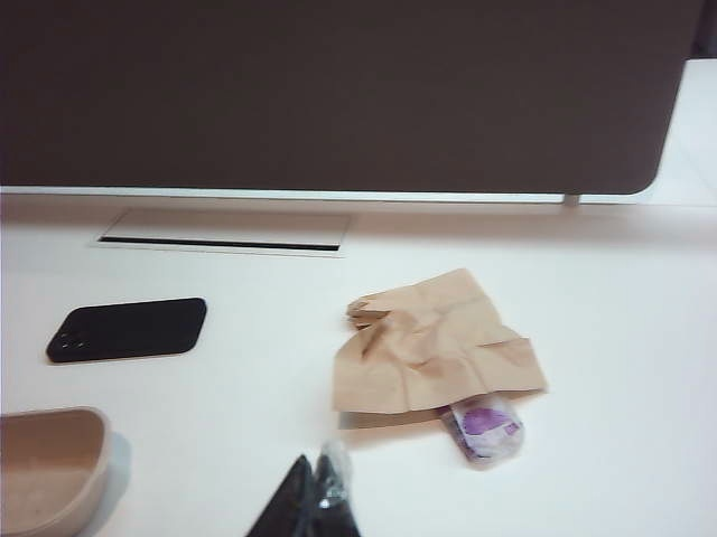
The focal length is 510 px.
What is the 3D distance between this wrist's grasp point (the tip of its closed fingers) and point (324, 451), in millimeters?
369

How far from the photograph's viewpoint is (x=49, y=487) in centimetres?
43.5

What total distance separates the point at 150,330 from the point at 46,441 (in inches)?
6.06

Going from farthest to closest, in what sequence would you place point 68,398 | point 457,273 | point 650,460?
point 457,273 > point 68,398 > point 650,460

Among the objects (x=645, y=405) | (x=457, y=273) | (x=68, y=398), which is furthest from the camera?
(x=457, y=273)

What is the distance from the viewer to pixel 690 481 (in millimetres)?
398

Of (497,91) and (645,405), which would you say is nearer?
(645,405)

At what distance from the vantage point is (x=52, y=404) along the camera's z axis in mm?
513

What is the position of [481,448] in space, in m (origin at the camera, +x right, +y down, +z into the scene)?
(0.096, 0.150, 0.422)

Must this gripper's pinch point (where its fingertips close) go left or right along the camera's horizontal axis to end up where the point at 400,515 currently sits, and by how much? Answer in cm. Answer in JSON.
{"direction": "right", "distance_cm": 3.6}

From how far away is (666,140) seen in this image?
644mm

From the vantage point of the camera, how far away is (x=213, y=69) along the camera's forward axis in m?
0.68

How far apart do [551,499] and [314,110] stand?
21.09 inches

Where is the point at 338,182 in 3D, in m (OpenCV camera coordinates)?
(-0.039, -0.126, 0.766)

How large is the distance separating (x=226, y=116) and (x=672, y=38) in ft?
1.83

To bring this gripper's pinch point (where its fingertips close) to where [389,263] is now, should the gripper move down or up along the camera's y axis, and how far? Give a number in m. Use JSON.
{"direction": "up", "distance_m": 0.041}

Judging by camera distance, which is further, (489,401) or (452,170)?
(452,170)

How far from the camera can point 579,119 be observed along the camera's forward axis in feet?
2.10

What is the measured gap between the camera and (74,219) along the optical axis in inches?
32.31

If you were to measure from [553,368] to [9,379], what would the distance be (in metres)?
0.57

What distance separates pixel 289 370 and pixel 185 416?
0.11 metres

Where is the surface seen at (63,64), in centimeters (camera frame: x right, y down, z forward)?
(-41.9, -28.1, 70.9)

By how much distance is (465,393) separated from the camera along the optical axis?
1.475 ft

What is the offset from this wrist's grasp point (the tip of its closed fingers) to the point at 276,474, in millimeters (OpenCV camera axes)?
(-66, 138, 335)

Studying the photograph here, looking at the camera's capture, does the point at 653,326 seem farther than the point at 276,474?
Yes

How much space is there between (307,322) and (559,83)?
0.41m

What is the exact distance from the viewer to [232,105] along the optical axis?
0.71 meters
